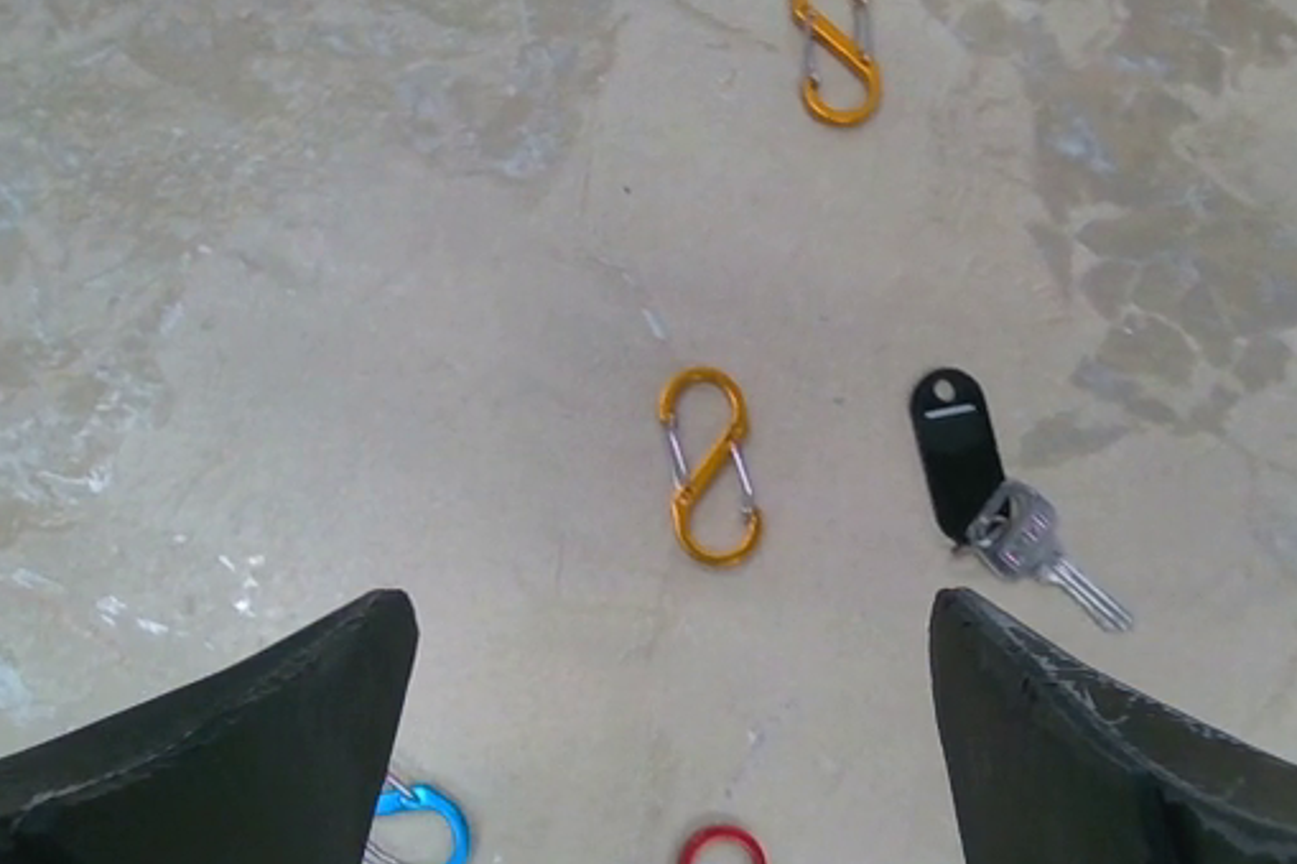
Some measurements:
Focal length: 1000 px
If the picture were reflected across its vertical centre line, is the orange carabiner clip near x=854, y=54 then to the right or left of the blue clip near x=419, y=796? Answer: left
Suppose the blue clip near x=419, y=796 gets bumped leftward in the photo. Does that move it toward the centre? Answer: no
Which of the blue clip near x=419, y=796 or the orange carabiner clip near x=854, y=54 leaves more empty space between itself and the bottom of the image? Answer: the orange carabiner clip
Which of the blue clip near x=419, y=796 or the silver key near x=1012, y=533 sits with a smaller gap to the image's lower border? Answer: the blue clip
